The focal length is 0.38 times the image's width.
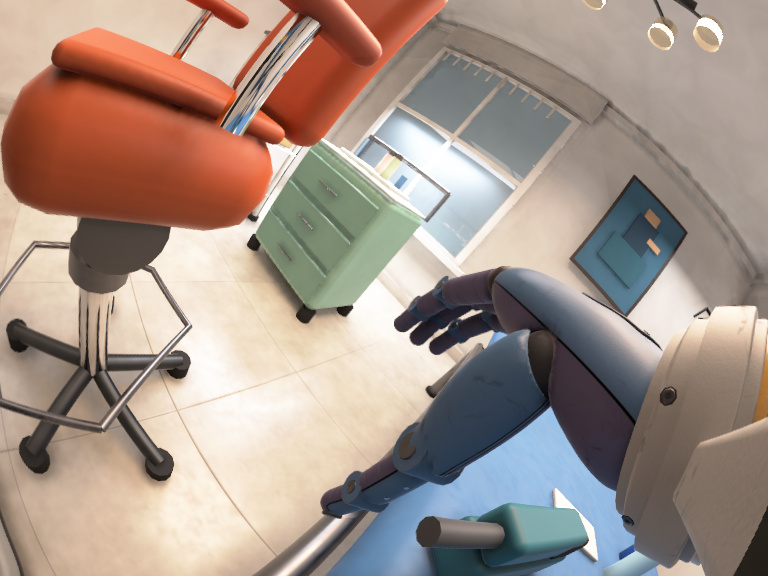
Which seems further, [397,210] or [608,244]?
[608,244]

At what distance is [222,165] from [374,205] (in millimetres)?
1095

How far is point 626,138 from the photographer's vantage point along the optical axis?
1898mm

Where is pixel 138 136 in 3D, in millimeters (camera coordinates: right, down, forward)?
(-243, -150, 191)

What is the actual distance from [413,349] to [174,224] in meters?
2.107

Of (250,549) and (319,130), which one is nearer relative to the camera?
(319,130)

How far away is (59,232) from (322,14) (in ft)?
4.728

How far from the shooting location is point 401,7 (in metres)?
0.305

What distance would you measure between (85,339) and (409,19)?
91.2 cm

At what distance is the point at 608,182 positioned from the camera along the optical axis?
6.693 ft

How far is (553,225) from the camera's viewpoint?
2.311m

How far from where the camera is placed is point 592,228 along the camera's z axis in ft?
7.035

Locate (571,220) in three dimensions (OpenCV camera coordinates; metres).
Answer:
(1.689, -0.608, 2.232)

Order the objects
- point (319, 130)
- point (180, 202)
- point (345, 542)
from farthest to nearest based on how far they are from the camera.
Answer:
1. point (345, 542)
2. point (319, 130)
3. point (180, 202)

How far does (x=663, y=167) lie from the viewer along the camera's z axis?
1.739 m

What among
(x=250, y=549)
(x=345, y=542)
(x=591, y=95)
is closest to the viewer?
(x=250, y=549)

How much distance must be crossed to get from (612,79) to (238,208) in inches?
120.14

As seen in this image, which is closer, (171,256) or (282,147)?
(171,256)

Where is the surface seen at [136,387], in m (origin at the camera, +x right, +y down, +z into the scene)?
(-0.520, 0.209, 0.438)

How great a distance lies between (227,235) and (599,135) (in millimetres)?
3307

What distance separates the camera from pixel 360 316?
2.122 m

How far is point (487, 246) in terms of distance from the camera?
8.502 ft

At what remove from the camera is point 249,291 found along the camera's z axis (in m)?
1.463
